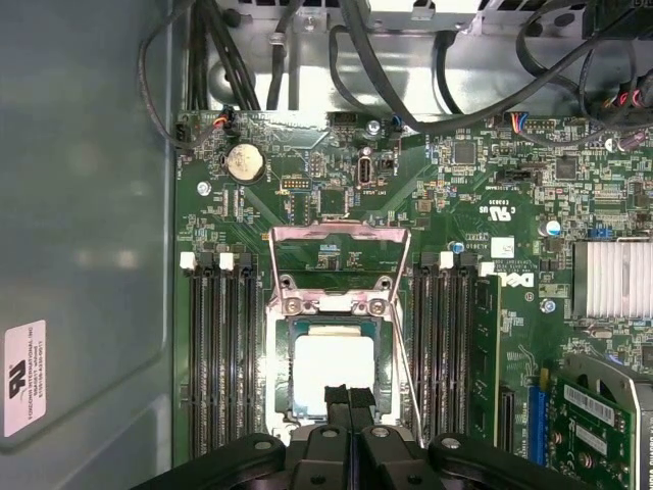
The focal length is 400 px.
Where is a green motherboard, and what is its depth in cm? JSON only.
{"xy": [456, 229], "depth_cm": 23.0}
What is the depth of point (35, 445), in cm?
12.4
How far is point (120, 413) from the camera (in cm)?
17.6
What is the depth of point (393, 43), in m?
0.24
